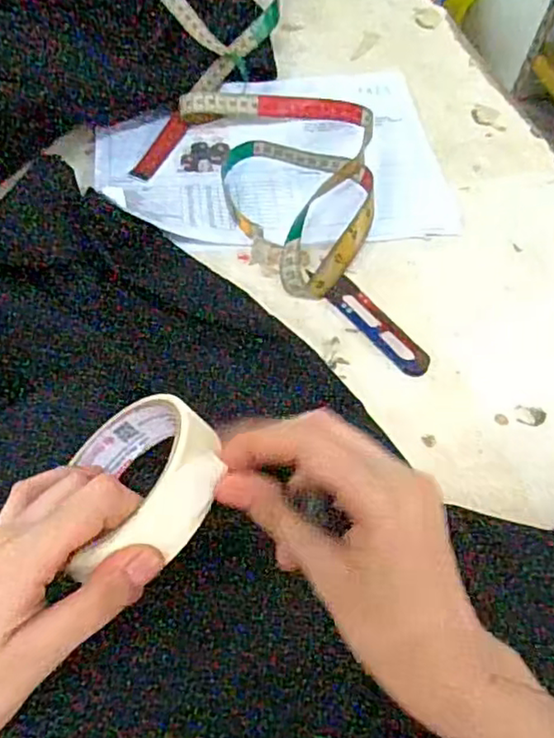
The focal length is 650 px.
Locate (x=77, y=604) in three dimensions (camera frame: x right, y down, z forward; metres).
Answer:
(-0.075, 0.089, 0.244)

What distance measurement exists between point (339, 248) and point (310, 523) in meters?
0.284

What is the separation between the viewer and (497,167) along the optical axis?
1.833 feet

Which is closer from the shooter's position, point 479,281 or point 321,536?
point 321,536

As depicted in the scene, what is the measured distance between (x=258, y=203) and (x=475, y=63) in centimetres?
30.3

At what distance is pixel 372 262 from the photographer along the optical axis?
1.644 feet

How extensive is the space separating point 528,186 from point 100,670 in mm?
483

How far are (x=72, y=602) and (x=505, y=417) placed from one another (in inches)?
11.98

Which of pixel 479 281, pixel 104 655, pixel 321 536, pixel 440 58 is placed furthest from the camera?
pixel 440 58

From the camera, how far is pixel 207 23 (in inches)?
22.90

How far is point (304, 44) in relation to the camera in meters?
0.641

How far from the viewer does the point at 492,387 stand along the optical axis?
1.470 feet

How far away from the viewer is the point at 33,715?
0.984 feet

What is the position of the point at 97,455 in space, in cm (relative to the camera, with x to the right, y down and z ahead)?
(-8.9, 4.3, 32.1)

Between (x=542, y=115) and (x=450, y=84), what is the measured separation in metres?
1.202

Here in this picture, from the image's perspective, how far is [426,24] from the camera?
675 millimetres

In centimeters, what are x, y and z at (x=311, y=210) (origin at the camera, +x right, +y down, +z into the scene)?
(2.8, -12.9, 52.4)

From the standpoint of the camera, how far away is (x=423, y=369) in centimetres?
44.9

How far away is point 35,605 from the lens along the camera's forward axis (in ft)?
0.795

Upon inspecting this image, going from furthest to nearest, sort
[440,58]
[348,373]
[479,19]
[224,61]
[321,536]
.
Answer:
[479,19] > [440,58] > [224,61] > [348,373] > [321,536]

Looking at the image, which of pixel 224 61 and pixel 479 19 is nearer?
pixel 224 61

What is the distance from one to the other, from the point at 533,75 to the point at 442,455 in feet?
5.094
